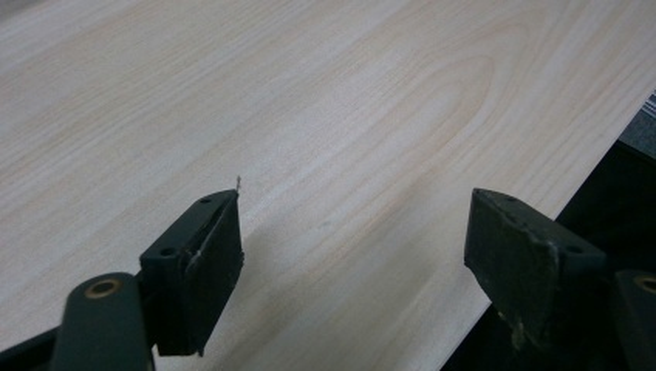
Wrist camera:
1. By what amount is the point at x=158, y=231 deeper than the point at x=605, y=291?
5.2 cm
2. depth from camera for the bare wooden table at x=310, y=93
13.9 cm
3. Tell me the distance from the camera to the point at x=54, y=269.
10.7 cm
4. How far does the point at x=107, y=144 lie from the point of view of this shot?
12.4 cm
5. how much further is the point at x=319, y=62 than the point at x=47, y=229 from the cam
3.3 cm
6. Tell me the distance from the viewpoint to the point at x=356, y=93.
14.1 cm
